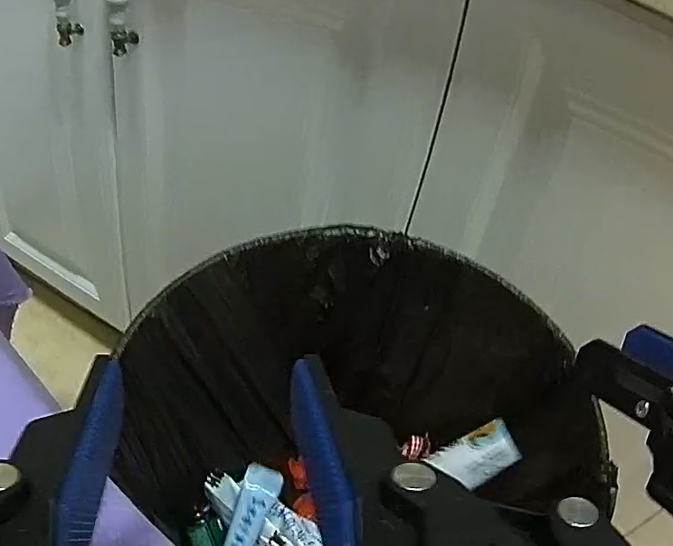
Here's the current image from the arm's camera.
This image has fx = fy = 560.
nearer the camera? pixel (x=342, y=380) or pixel (x=496, y=341)
Pixel (x=496, y=341).

Calculate the distance from pixel (x=341, y=106) to pixel (x=587, y=367). Measure in metres. Roughly is fine.
Approximately 0.33 m.

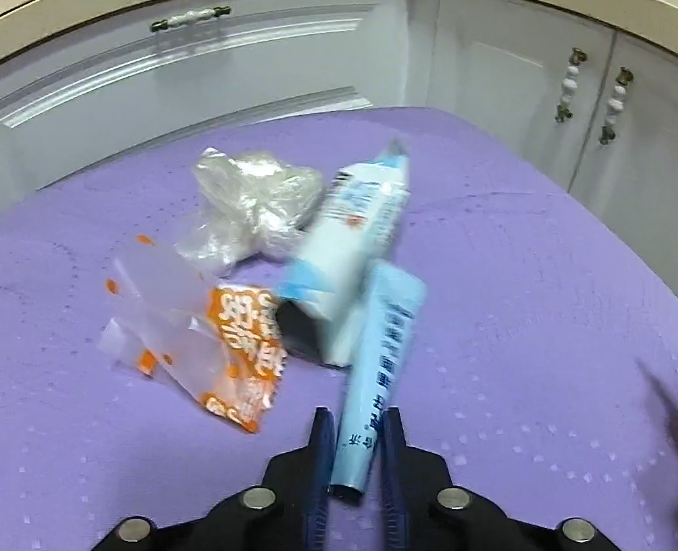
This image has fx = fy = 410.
nearer the camera? pixel (x=172, y=200) or pixel (x=657, y=545)
Pixel (x=657, y=545).

Calculate the distance from pixel (x=347, y=210) to pixel (x=657, y=545). Measure in metres. Roughly is fine.
Approximately 0.17 m.

